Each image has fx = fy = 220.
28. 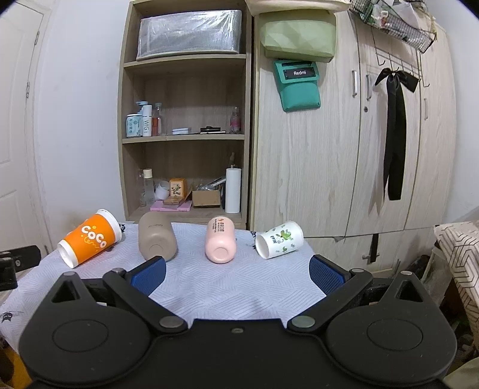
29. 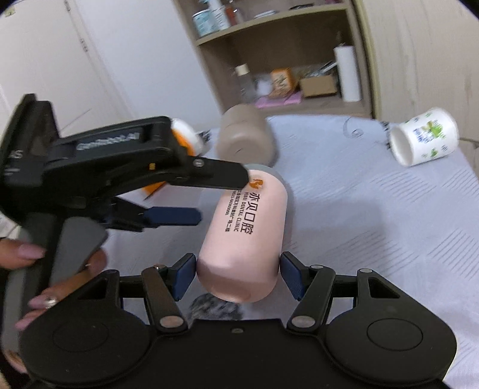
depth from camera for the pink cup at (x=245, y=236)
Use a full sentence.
In this image, the depth of the pink cup at (x=245, y=236) is roughly 5.1 inches.
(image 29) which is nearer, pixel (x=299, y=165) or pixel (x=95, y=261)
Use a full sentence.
Measured from the camera, the closer of pixel (x=299, y=165) and pixel (x=95, y=261) is pixel (x=95, y=261).
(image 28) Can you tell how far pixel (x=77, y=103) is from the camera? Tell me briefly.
The depth at pixel (x=77, y=103) is 37.9 inches.
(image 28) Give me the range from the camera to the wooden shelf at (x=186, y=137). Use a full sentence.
The wooden shelf at (x=186, y=137) has a depth from the camera of 29.5 inches.
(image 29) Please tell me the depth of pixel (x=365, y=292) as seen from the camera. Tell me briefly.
The range from the camera to pixel (x=365, y=292) is 2.6 inches.
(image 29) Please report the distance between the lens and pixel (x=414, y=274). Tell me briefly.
The camera is separated from pixel (x=414, y=274) by 5.2 inches.
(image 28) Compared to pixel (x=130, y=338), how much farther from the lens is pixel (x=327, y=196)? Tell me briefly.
Depth-wise, pixel (x=327, y=196) exceeds pixel (x=130, y=338) by 28.6 inches.
